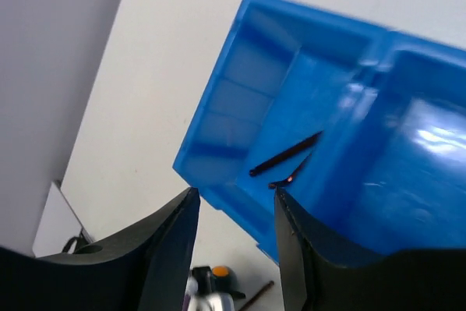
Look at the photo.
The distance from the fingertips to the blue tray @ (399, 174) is 0.223 m.
